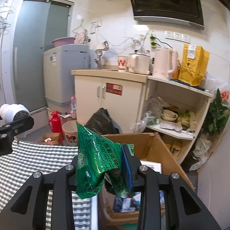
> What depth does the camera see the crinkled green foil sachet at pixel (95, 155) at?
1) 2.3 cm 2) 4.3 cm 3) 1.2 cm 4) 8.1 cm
4
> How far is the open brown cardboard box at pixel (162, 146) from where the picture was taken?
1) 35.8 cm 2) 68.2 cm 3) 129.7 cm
1
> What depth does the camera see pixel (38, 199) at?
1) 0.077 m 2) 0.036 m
2
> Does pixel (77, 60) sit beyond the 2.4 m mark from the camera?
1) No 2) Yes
1
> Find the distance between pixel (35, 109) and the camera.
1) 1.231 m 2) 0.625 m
1
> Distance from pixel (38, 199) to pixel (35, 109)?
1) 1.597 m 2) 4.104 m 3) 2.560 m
1
